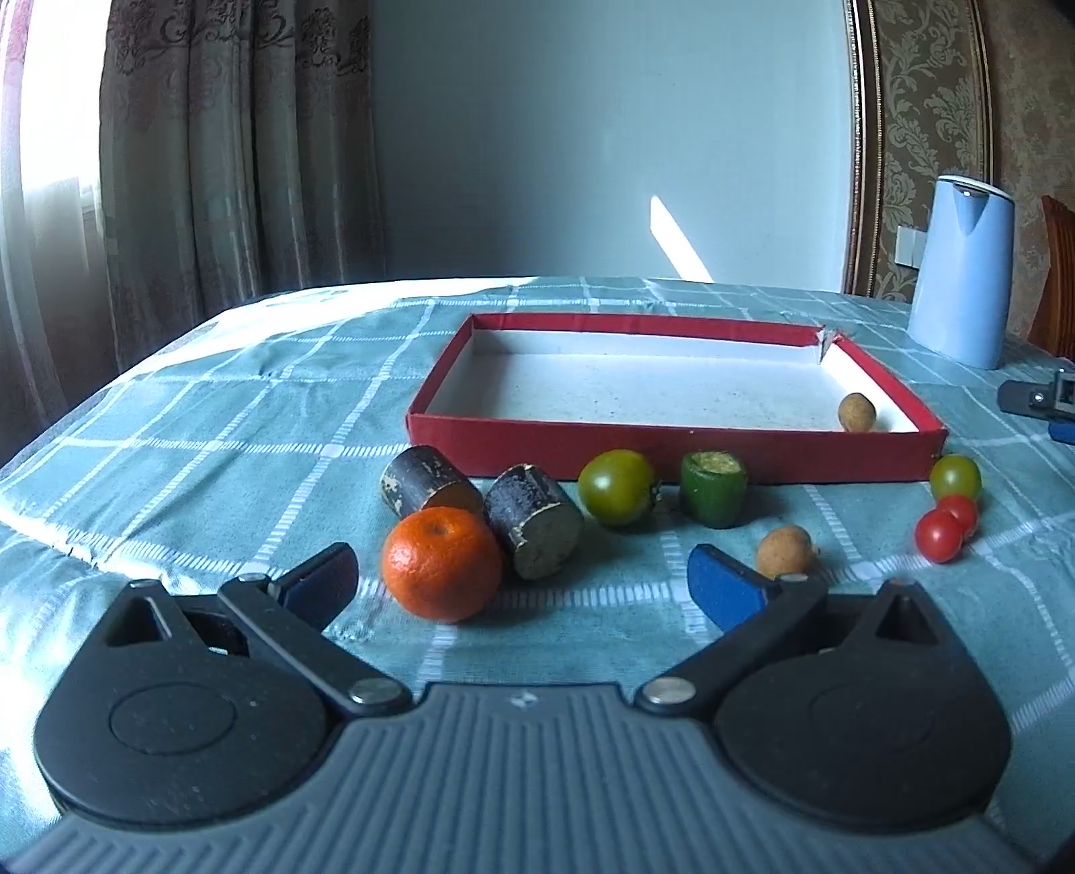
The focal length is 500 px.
To list the green tomato @ 617,487 after the orange @ 441,572 when naming things across the image from one edge to the other, which edge, left or right, do you begin at?
left

Always grabbing the leftmost remaining item in view, which of the green tomato @ 617,487 or the orange @ 441,572 gets picked second?
the green tomato

